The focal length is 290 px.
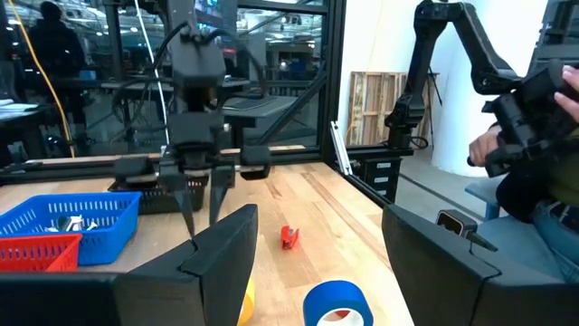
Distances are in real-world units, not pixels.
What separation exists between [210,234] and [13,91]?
3.30m

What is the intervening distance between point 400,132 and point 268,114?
0.53 m

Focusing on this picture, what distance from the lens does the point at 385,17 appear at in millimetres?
3332

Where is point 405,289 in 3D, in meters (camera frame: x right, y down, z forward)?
(0.034, 0.037, 0.088)

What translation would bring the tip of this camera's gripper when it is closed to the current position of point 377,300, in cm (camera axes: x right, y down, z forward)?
(8.8, 13.5, 22.5)

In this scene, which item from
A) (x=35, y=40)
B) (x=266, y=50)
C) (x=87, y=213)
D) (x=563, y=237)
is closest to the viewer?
(x=87, y=213)

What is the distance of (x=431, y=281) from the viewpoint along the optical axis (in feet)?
0.24

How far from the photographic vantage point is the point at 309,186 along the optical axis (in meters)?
0.65

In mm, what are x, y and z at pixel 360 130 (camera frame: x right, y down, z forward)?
(849, -435, 3641)

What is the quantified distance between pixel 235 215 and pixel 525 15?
11.391ft

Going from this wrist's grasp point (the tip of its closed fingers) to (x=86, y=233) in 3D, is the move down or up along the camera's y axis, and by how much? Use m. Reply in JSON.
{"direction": "down", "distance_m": 0.064}

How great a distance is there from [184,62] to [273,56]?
340.6cm

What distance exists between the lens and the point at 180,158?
1.175ft

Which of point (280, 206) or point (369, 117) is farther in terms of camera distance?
point (369, 117)

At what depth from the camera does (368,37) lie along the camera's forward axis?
336.6 cm

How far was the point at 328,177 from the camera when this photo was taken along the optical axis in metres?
0.71

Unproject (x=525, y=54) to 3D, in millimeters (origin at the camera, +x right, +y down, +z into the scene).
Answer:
(2130, -1015, 2646)

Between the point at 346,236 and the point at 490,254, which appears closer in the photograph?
the point at 490,254

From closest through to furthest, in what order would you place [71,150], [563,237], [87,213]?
[87,213] → [563,237] → [71,150]

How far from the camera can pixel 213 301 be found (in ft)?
0.21

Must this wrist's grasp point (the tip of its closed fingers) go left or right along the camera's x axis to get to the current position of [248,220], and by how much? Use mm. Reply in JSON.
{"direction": "left", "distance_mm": 24}

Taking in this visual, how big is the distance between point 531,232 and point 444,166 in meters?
3.05

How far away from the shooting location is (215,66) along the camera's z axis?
0.35 meters

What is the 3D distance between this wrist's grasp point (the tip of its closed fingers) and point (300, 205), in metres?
0.45

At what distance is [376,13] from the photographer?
3.29 metres

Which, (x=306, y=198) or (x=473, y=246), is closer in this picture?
(x=473, y=246)

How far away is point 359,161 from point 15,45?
10.434ft
